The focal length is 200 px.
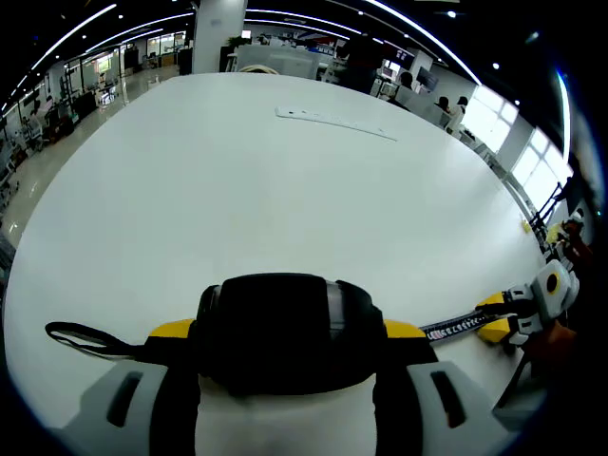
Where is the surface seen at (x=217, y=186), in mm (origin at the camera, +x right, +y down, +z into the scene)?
(-83, -48, 195)

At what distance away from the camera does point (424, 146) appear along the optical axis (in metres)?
0.472

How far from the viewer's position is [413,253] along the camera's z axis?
0.196 m

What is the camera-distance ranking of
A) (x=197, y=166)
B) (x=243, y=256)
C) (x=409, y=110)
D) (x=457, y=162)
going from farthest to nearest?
(x=409, y=110) > (x=457, y=162) > (x=197, y=166) > (x=243, y=256)

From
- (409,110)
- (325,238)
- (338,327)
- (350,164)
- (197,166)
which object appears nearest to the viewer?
(338,327)

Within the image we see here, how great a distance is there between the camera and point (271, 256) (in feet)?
0.526

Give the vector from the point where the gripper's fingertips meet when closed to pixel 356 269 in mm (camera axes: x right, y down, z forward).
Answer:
(50, -26, 53)

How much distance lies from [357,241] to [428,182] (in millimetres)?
259

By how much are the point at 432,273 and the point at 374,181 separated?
14.7cm

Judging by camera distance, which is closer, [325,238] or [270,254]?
[270,254]

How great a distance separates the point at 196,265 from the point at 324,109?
46.2 cm

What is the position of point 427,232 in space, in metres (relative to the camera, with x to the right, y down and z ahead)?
(0.175, 0.000, 0.225)

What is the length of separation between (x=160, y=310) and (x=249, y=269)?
3.05 inches

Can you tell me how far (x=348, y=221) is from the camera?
202mm

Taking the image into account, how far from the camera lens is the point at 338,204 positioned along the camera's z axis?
0.705ft

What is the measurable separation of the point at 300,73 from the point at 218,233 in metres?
1.103

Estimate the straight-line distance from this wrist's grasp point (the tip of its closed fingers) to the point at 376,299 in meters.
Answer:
0.075

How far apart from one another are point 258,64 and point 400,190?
42.16 inches

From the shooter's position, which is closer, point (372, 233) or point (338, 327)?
point (338, 327)

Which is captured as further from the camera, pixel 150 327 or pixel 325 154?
pixel 325 154

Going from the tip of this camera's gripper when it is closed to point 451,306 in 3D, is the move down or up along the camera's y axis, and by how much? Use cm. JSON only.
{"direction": "down", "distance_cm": 2.4}

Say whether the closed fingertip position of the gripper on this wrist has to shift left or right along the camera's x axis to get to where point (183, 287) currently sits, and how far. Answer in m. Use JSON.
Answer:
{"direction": "left", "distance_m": 0.087}

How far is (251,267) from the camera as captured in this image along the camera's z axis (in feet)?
0.493

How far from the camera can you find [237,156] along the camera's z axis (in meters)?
0.234

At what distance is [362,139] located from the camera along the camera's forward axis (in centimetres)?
35.7

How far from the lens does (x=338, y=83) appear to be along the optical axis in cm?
230.8

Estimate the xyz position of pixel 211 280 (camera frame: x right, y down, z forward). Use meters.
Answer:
(-0.063, 0.036, 0.137)
